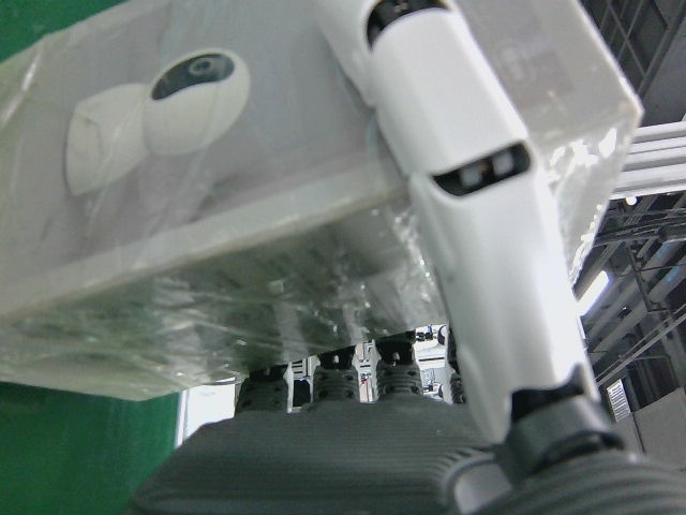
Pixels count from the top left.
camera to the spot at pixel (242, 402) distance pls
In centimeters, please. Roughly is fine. Roughly 16 centimeters.
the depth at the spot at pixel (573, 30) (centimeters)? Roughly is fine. Roughly 9 centimeters.
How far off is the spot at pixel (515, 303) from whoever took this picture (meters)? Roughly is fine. Roughly 0.08 meters.
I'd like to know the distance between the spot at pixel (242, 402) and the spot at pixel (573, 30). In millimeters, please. Roughly 134 millimeters.
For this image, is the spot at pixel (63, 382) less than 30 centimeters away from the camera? Yes.
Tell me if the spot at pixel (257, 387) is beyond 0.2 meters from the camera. No.
